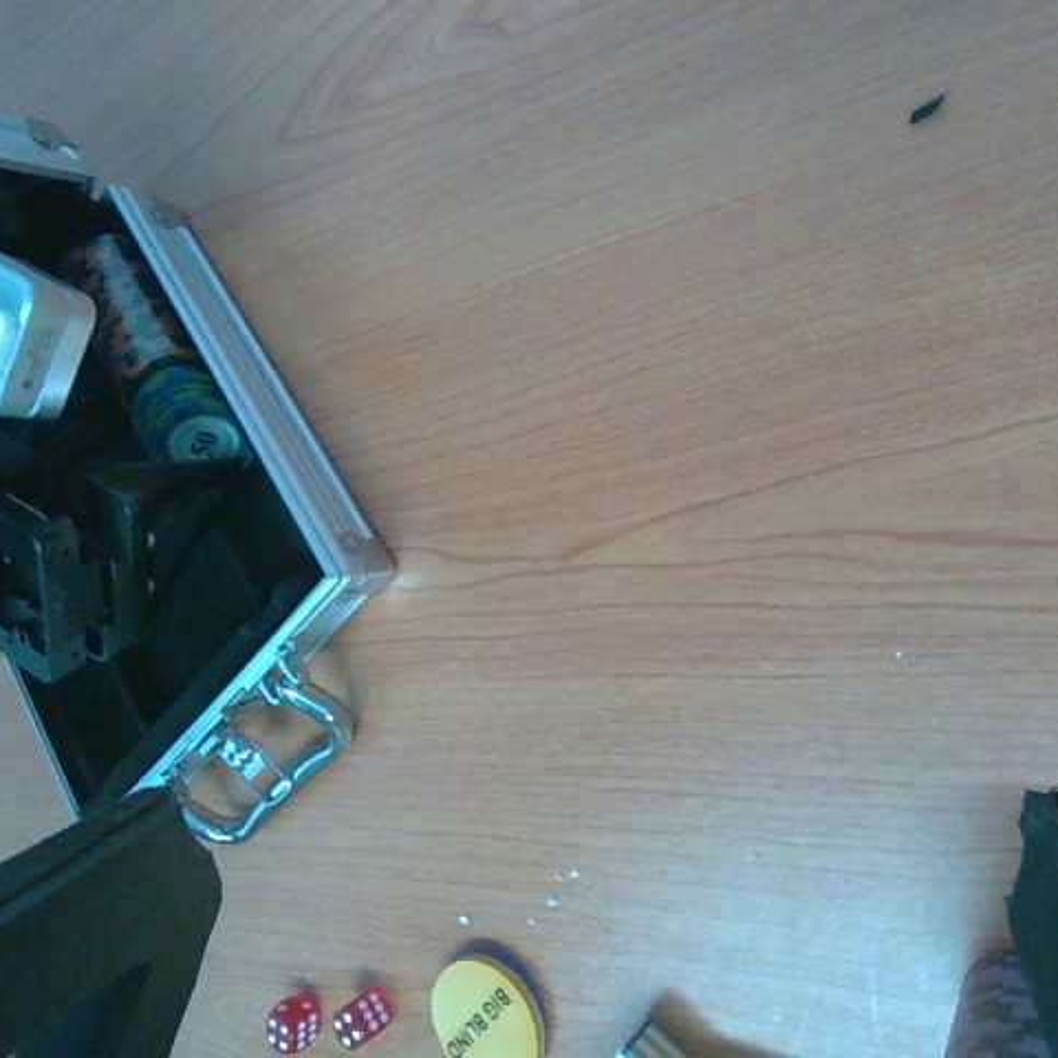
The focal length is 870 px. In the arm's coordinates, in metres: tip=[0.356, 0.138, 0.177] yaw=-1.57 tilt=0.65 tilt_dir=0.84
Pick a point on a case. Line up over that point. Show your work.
Case: at (144, 717)
Spot straight below the gripper: (908, 637)
Gap right in the image ≈ -0.316 m
Gap up in the image ≈ -0.061 m
Image right, in the arm's axes = (cos(yaw), sin(yaw)) = (cos(-1.57), sin(-1.57)) = (0.001, -1.000)
Image up, in the arm's axes = (-sin(yaw), cos(yaw)) = (1.000, 0.001)
Move = gap right · image right + gap up · image up = -0.316 · (0.001, -1.000) + (-0.061) · (1.000, 0.001) = (-0.061, 0.316) m
New position = tip + move = (0.356, 0.138) + (-0.061, 0.316) = (0.295, 0.454) m
Length of the move = √((-0.061)² + 0.316²) = 0.322 m
Lined up before the move (within 0.02 m)? 0.322 ≥ 0.02, so no
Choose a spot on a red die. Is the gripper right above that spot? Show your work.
Red die: at (364, 1019)
Spot straight below the gripper: (908, 637)
Gap right in the image ≈ -0.197 m
Gap up in the image ≈ -0.167 m
Image right, in the arm's axes = (cos(yaw), sin(yaw)) = (cos(-1.57), sin(-1.57)) = (0.001, -1.000)
Image up, in the arm's axes = (-sin(yaw), cos(yaw)) = (1.000, 0.001)
Move = gap right · image right + gap up · image up = -0.197 · (0.001, -1.000) + (-0.167) · (1.000, 0.001) = (-0.167, 0.197) m
New position = tip + move = (0.356, 0.138) + (-0.167, 0.197) = (0.189, 0.335) m
Length of the move = √((-0.167)² + 0.197²) = 0.258 m
Lined up (within 0.02 m)? 0.258 ≥ 0.02, so no
